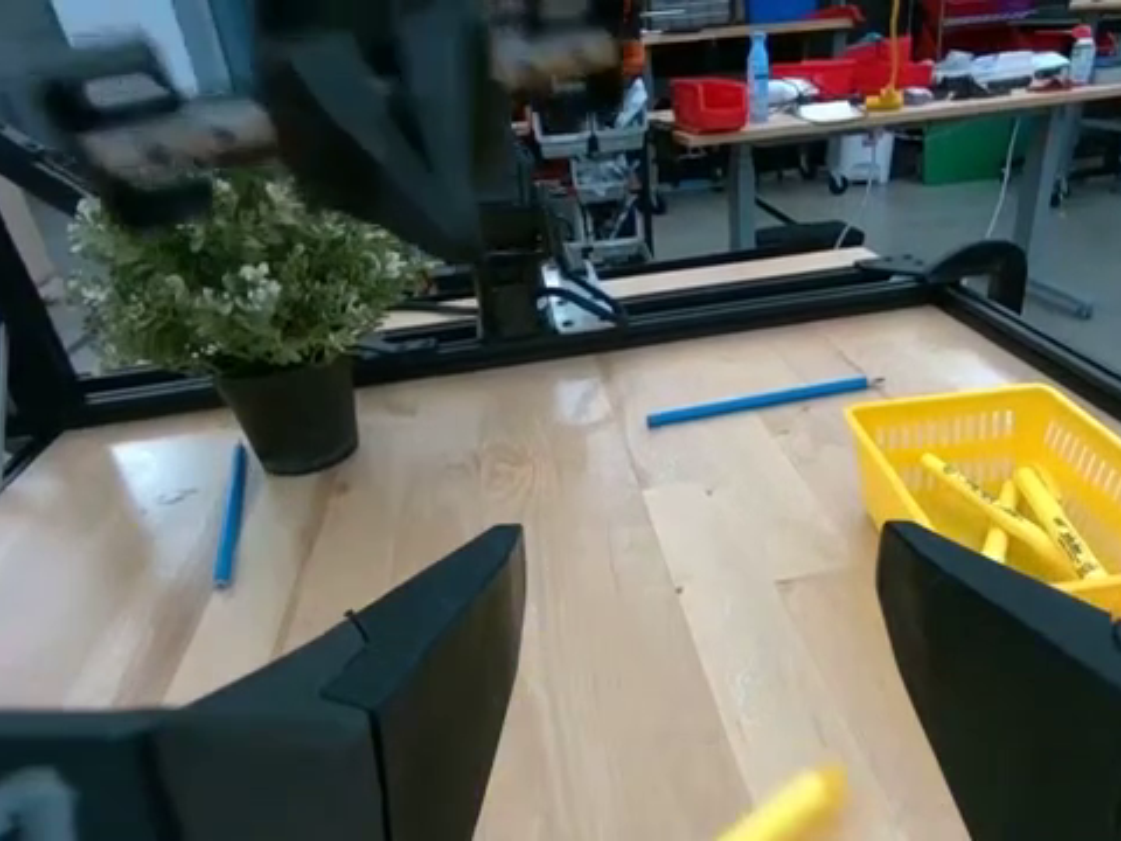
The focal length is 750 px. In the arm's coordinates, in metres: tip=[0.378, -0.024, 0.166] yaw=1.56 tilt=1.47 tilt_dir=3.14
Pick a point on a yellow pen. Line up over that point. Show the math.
Yellow pen: at (802, 807)
Where the gripper would land: below the picture
Error right in the picture ≈ 0.034 m
Error up in the picture ≈ 0.084 m
Picture right, in the arm's axes = (cos(yaw), sin(yaw)) = (cos(1.56), sin(1.56)) = (0.011, 1.000)
Picture up, in the arm's axes = (-sin(yaw), cos(yaw)) = (-1.000, 0.011)
Move = error right * picture right + error up * picture up = 0.034 * (0.011, 1.000) + 0.084 * (-1.000, 0.011) = (-0.084, 0.035) m
Target = tip + move = (0.378, -0.024) + (-0.084, 0.035) = (0.294, 0.011) m
Length of the move = sqrt((-0.084)^2 + 0.035^2) = 0.091 m
Lined up already (within 0.02 m)? 0.091 >= 0.02, so no
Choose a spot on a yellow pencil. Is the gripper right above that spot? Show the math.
Yellow pencil: at (1010, 522)
Where the gripper would land: below the picture
Error right in the picture ≈ 0.157 m
Error up in the picture ≈ 0.206 m
Picture right, in the arm's axes = (cos(yaw), sin(yaw)) = (cos(1.56), sin(1.56)) = (0.011, 1.000)
Picture up, in the arm's axes = (-sin(yaw), cos(yaw)) = (-1.000, 0.011)
Move = error right * picture right + error up * picture up = 0.157 * (0.011, 1.000) + 0.206 * (-1.000, 0.011) = (-0.204, 0.159) m
Target = tip + move = (0.378, -0.024) + (-0.204, 0.159) = (0.174, 0.135) m
Length of the move = sqrt((-0.204)^2 + 0.159^2) = 0.259 m
Lined up (within 0.02 m)? 0.259 >= 0.02, so no
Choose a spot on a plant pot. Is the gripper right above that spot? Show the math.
Plant pot: at (288, 405)
Where the gripper would land: below the picture
Error right in the picture ≈ -0.229 m
Error up in the picture ≈ 0.324 m
Picture right, in the arm's axes = (cos(yaw), sin(yaw)) = (cos(1.56), sin(1.56)) = (0.011, 1.000)
Picture up, in the arm's axes = (-sin(yaw), cos(yaw)) = (-1.000, 0.011)
Move = error right * picture right + error up * picture up = -0.229 * (0.011, 1.000) + 0.324 * (-1.000, 0.011) = (-0.327, -0.225) m
Target = tip + move = (0.378, -0.024) + (-0.327, -0.225) = (0.051, -0.249) m
Length of the move = sqrt((-0.327)^2 + (-0.225)^2) = 0.397 m
Lined up (within 0.02 m)? 0.397 >= 0.02, so no
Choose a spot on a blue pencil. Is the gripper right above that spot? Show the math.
Blue pencil: at (755, 400)
Where the gripper would land: below the picture
Error right in the picture ≈ 0.063 m
Error up in the picture ≈ 0.386 m
Picture right, in the arm's axes = (cos(yaw), sin(yaw)) = (cos(1.56), sin(1.56)) = (0.011, 1.000)
Picture up, in the arm's axes = (-sin(yaw), cos(yaw)) = (-1.000, 0.011)
Move = error right * picture right + error up * picture up = 0.063 * (0.011, 1.000) + 0.386 * (-1.000, 0.011) = (-0.385, 0.067) m
Target = tip + move = (0.378, -0.024) + (-0.385, 0.067) = (-0.007, 0.043) m
Length of the move = sqrt((-0.385)^2 + 0.067^2) = 0.391 m
Lined up (within 0.02 m)? 0.391 >= 0.02, so no
